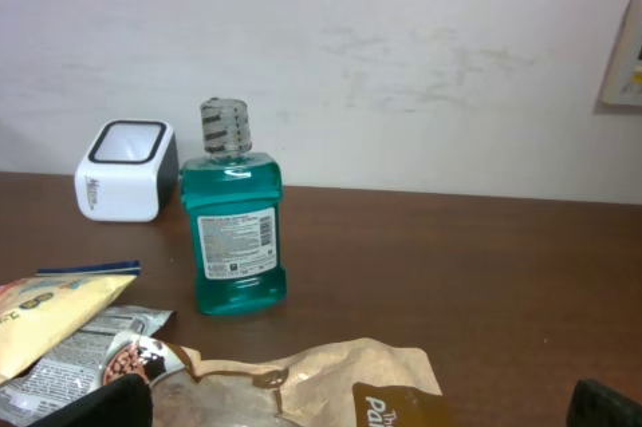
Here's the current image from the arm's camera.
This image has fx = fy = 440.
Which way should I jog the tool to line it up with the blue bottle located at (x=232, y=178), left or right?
Left
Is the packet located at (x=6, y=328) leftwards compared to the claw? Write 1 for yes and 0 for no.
1
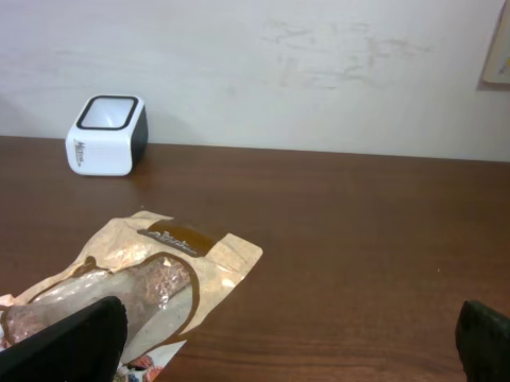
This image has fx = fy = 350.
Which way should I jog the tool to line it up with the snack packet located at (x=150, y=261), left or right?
Left
